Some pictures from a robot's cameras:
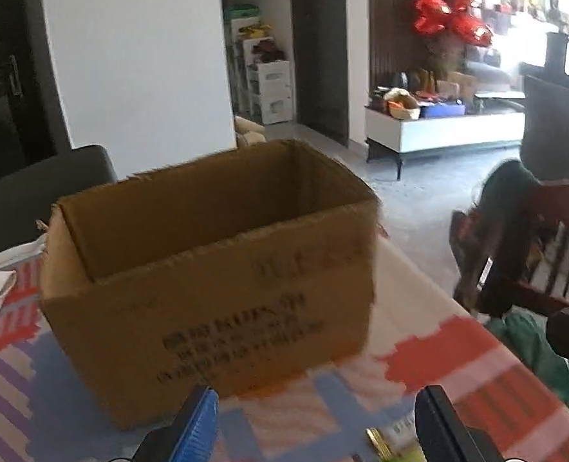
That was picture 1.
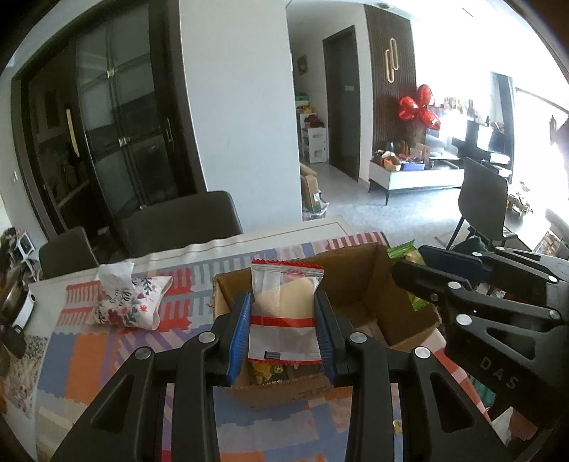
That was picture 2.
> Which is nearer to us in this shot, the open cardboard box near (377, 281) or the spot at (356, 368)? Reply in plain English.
Comparing how far the open cardboard box near (377, 281) and the spot at (356, 368) are from the camera, the nearer is the spot at (356, 368).
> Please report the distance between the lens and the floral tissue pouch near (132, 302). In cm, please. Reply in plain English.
The range from the camera to the floral tissue pouch near (132, 302) is 34.4 centimeters.
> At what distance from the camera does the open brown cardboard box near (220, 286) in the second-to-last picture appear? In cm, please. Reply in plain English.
From where the picture was taken, the open brown cardboard box near (220, 286) in the second-to-last picture is about 23.8 centimeters away.
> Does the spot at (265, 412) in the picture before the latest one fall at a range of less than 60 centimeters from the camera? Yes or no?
Yes
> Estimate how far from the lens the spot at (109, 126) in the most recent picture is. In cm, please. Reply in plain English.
The range from the camera to the spot at (109, 126) in the most recent picture is 91.7 centimeters.
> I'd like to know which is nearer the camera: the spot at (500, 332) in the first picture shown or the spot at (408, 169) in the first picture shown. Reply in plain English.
In the depth comparison of the spot at (500, 332) in the first picture shown and the spot at (408, 169) in the first picture shown, the closer one is the spot at (500, 332) in the first picture shown.
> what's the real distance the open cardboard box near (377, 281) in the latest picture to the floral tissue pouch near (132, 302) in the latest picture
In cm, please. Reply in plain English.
Measured point to point, the open cardboard box near (377, 281) in the latest picture and the floral tissue pouch near (132, 302) in the latest picture are 44.4 centimeters apart.
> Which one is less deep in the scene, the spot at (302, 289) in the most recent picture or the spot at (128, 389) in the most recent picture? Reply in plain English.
Between the spot at (302, 289) in the most recent picture and the spot at (128, 389) in the most recent picture, the one closer to the camera is the spot at (128, 389) in the most recent picture.
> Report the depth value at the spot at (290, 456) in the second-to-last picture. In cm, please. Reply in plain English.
The depth of the spot at (290, 456) in the second-to-last picture is 25.1 centimeters.
